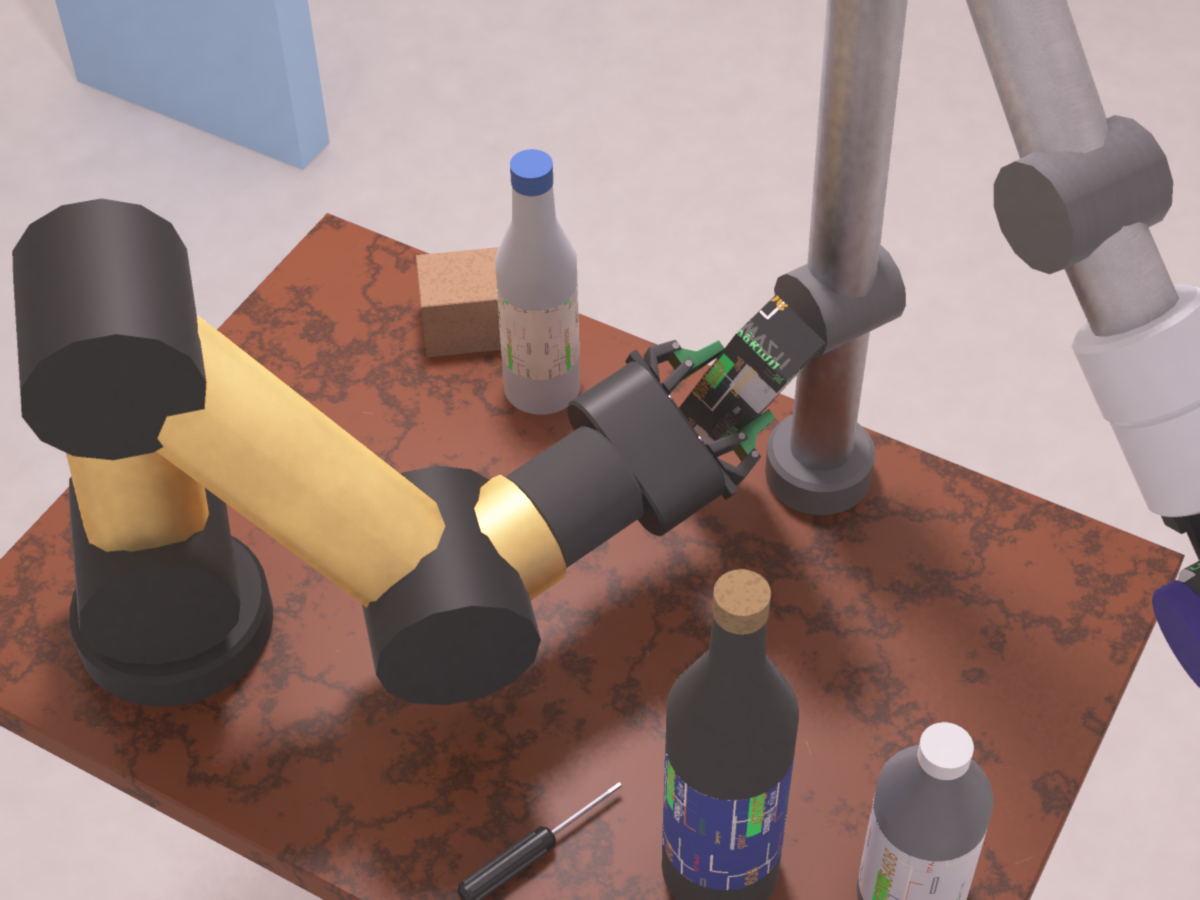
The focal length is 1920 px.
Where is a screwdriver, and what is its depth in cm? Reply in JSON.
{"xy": [518, 857], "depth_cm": 122.8}
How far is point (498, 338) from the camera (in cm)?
152.5
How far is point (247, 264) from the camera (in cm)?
292.6
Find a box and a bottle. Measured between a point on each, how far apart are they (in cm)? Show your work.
Box: pixel (751, 371), depth: about 124.0 cm
Bottle: pixel (926, 821), depth: about 110.5 cm
Gap across the image: about 27.9 cm
Depth gap = 124.0 - 110.5 = 13.5 cm
Straight-line distance = sqrt(gap across the image^2 + depth gap^2) = sqrt(27.9^2 + 13.5^2) = 31.0 cm
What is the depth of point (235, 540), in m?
1.372
